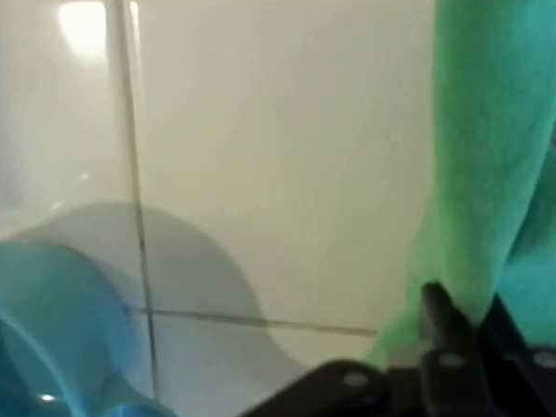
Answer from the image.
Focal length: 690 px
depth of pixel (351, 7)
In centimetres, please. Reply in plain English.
Pixel (351, 7) has a depth from the camera of 20.5cm.
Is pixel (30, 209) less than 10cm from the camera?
No.
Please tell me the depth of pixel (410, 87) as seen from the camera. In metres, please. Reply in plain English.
Pixel (410, 87) lies at roughly 0.208m from the camera.
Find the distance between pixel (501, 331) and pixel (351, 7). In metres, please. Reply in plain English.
Measured point to point, pixel (501, 331) and pixel (351, 7) are 0.111m apart.
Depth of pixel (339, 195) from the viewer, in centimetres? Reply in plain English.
Looking through the camera, pixel (339, 195) is about 22.3cm away.
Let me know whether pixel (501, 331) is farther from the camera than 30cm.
No.
